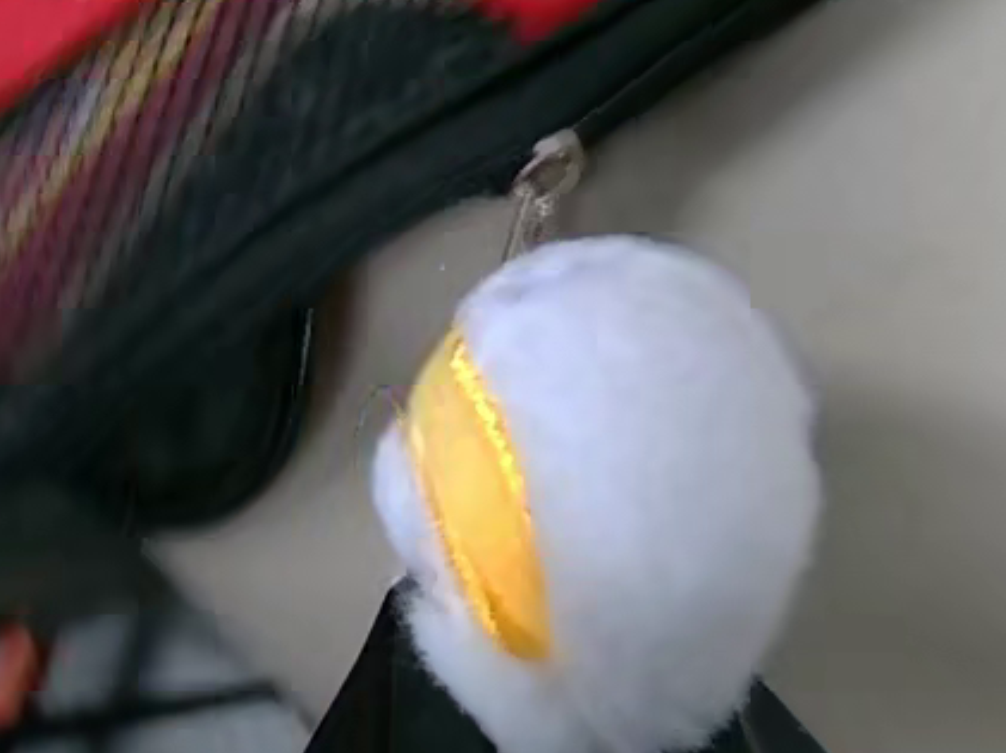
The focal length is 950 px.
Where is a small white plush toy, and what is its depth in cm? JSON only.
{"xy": [596, 486], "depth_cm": 6.0}
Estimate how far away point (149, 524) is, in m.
0.164
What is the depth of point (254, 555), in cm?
15.6
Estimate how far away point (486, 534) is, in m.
0.064
